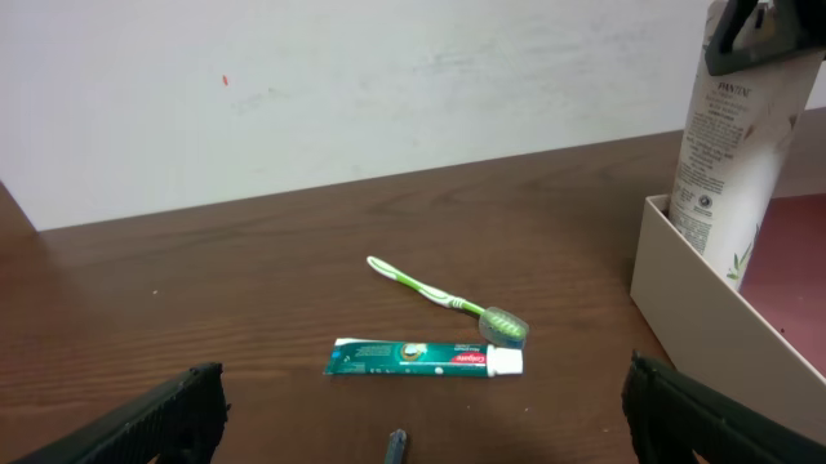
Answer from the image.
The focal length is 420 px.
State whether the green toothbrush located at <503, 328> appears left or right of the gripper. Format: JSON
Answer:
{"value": "right"}
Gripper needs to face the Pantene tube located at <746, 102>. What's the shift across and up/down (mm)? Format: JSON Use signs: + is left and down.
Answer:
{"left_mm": -164, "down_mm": -40}
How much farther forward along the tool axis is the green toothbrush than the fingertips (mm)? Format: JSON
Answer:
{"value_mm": 174}
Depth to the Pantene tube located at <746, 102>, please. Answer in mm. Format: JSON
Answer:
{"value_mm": 205}
